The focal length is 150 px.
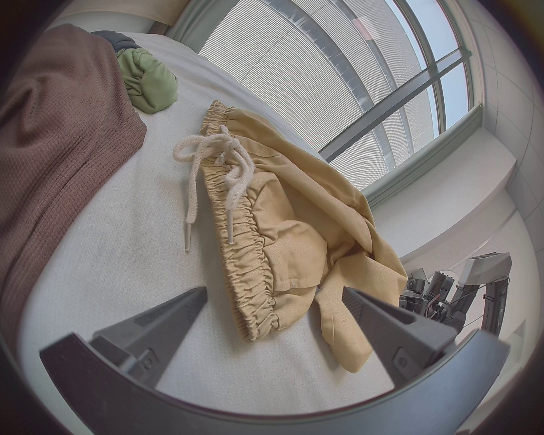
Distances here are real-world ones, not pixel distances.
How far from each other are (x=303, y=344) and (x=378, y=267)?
134 mm

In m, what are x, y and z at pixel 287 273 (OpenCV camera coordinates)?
(0.012, 0.042, 0.106)

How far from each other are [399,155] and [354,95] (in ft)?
2.994

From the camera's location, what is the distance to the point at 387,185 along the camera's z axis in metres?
1.456

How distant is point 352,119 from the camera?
107.0 cm

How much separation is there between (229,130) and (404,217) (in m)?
2.133

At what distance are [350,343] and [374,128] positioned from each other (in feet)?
5.306

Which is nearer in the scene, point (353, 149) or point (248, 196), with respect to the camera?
point (248, 196)

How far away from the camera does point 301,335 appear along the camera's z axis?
0.111 m

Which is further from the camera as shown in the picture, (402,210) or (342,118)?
(402,210)

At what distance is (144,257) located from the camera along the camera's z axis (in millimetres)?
68

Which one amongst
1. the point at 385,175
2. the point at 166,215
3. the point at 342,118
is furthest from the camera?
the point at 385,175

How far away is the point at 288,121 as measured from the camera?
109.0 cm

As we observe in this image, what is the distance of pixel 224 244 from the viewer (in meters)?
0.086

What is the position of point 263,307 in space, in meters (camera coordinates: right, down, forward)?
(-0.005, 0.058, 0.084)

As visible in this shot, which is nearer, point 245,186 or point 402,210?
point 245,186

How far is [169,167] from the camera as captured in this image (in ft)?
0.355

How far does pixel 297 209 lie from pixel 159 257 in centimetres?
13.3

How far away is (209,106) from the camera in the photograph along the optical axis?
215 mm

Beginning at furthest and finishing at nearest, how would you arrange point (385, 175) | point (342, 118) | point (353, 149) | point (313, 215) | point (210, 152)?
point (385, 175), point (353, 149), point (342, 118), point (313, 215), point (210, 152)

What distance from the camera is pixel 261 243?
0.103 meters

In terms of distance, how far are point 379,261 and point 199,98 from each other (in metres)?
0.399

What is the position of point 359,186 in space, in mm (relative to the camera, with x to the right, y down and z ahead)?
(1076, -388, 1614)
